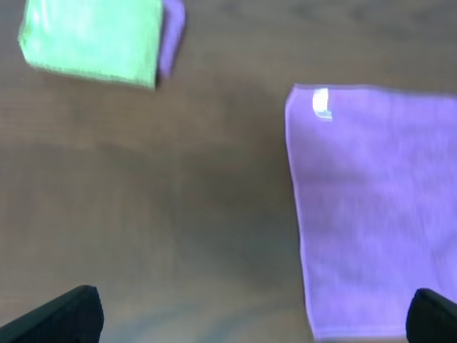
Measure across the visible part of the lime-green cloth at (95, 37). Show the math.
Actual size ≈ 16.7 cm
Edge pixels: (19, 30), (158, 44)
Size in pixels = √((158 − 19)² + (44 − 30)²) = 140 px
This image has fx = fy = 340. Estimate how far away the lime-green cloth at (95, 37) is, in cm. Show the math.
Distance = focal length × actual size / size in pixels = 340 × 16.7 / 140 = 40.6 cm
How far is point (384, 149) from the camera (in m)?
0.419
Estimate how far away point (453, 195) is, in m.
0.399
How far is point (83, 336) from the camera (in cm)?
8.7
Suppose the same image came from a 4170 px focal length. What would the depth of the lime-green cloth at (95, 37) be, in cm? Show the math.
Distance = focal length × actual size / size in pixels = 4170 × 16.7 / 140 = 497.4 cm
